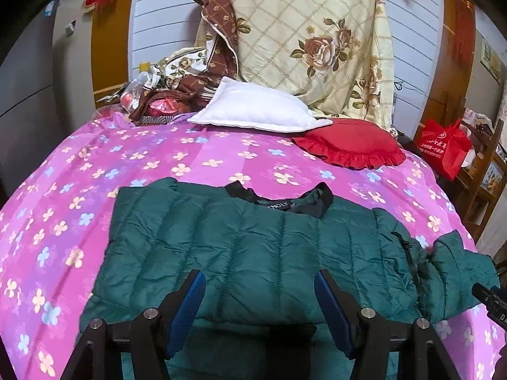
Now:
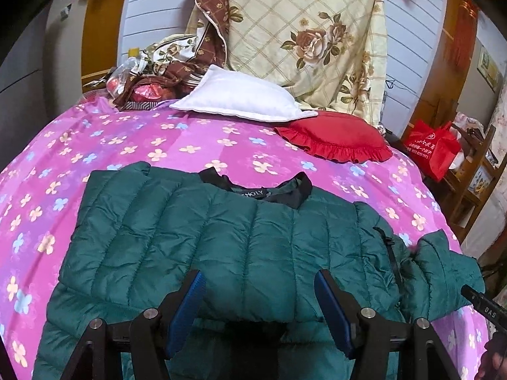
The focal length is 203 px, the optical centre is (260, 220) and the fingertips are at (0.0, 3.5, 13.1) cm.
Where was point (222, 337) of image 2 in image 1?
[258, 341]
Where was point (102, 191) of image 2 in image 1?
[133, 207]
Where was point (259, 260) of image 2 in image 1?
[290, 268]
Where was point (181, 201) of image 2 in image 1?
[213, 216]
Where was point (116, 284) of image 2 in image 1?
[156, 296]
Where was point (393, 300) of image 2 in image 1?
[411, 300]
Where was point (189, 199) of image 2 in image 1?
[221, 214]
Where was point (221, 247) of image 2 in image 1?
[255, 258]
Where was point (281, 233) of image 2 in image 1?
[308, 242]
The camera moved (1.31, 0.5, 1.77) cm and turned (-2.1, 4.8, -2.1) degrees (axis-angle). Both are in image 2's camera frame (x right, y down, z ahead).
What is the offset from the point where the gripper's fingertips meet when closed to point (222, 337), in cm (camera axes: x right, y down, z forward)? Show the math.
Same point in image 1: (258, 341)
Lens distortion: too large to triangulate
Estimated depth ≈ 15.3 cm
Right of the camera ≈ -3.3 cm
Down from the camera ≈ 10.3 cm
Offset = (right, down, depth) − fingertips = (-3.3, 10.3, 15.3) − (0.0, 3.5, 13.1) = (-3.3, 6.8, 2.2) cm
Would closing now pinch that exact spot? no
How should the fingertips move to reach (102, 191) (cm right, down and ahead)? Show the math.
Same point in image 1: (133, 207)
Lens distortion: too large to triangulate
Estimated depth ≈ 19.3 cm
Right of the camera ≈ -19.6 cm
Down from the camera ≈ -3.6 cm
Offset = (right, down, depth) − fingertips = (-19.6, -3.6, 19.3) − (0.0, 3.5, 13.1) = (-19.6, -7.1, 6.2) cm
Would closing now pinch that exact spot? no
